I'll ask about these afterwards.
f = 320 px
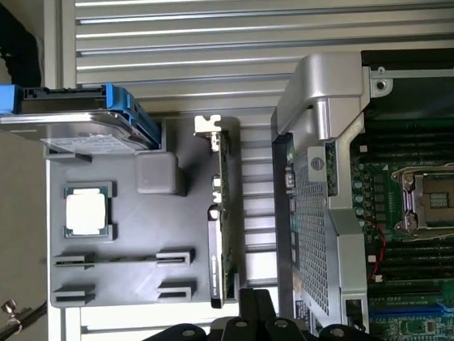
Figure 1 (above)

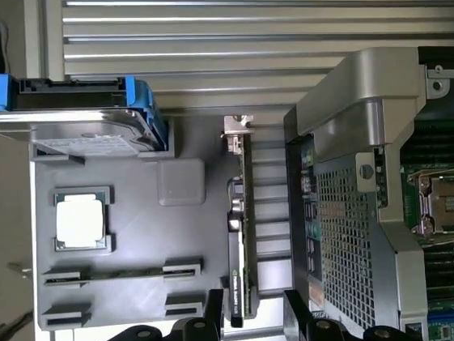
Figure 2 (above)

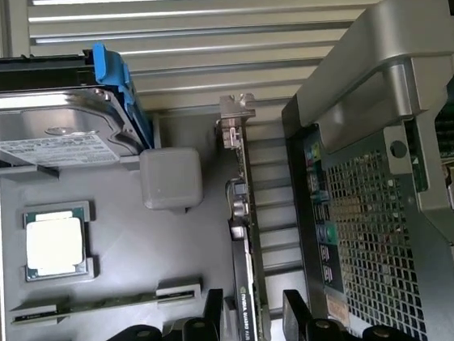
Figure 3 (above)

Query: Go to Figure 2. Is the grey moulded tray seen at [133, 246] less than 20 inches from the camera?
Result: Yes
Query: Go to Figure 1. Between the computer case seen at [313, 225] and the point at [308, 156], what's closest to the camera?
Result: The point at [308, 156]
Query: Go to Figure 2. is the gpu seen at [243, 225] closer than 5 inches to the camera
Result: No
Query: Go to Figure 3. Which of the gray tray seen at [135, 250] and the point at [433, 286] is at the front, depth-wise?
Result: The point at [433, 286]
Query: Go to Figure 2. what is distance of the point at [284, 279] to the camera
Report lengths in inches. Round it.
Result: Approx. 13 inches
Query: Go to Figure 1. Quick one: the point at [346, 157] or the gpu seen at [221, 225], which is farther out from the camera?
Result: The gpu seen at [221, 225]
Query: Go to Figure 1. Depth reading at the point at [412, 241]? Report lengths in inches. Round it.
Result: Approx. 13 inches
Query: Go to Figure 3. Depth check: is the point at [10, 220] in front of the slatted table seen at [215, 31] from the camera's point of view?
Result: Yes
